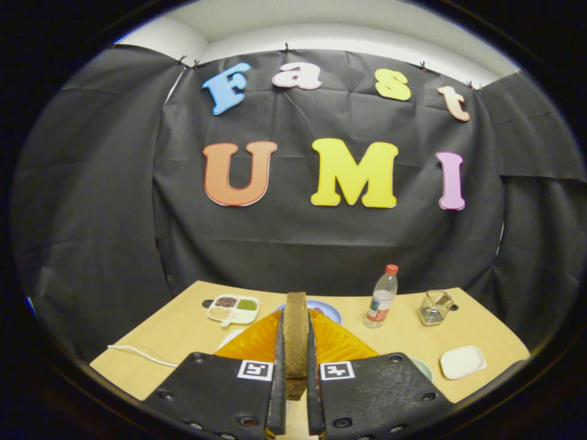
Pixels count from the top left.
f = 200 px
The spot at pixel (439, 197): more than 40 cm from the lens or not? Yes or no?
Yes.
distance camera the counter at (181, 333)
Use centimetres.
37.7
hey which is further back, the blue plate at (329, 308) or the bottle at (381, 298)
blue plate
In this picture, how far from the camera is the spot at pixel (321, 286)? Use centimetres.
80.0
